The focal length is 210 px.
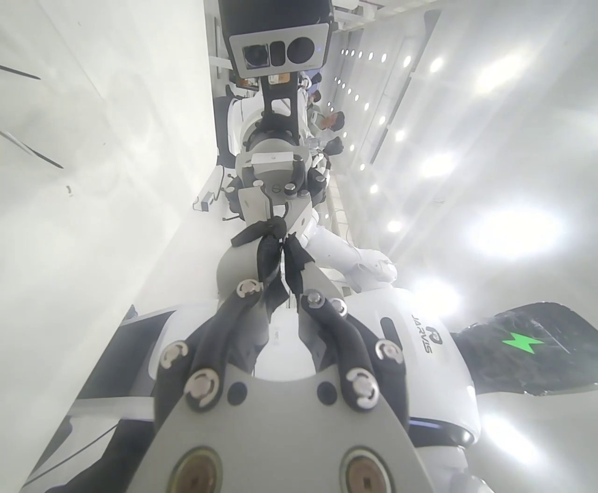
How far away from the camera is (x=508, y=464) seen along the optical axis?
2.494m

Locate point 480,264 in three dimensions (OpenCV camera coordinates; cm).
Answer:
(359.9, 35.6, 389.5)

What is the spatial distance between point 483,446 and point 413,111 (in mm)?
6176

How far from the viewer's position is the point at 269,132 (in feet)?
0.708

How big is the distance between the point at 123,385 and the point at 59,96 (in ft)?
1.612

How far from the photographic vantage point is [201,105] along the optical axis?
0.528m

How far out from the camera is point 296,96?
19.7cm

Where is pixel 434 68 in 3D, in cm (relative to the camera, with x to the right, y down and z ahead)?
(312.8, -374.8, 443.9)

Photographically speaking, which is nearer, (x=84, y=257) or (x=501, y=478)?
(x=84, y=257)

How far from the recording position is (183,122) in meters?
0.456

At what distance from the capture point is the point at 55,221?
0.216 meters

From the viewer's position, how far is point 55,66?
0.199 meters

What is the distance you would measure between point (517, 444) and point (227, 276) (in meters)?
4.377

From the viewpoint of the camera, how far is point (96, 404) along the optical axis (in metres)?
0.423

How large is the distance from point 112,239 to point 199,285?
89.79 inches

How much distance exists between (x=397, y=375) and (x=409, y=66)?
705.6 centimetres

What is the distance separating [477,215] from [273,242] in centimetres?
522.8

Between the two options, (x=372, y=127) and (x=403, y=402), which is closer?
(x=403, y=402)

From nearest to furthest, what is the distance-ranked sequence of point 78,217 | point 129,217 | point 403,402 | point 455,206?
1. point 403,402
2. point 78,217
3. point 129,217
4. point 455,206

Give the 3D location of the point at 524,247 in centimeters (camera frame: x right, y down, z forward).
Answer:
(381.4, 4.3, 335.5)

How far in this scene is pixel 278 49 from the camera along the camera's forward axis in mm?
130

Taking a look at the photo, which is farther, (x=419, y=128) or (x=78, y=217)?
(x=419, y=128)

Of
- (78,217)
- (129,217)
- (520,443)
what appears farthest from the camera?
(520,443)
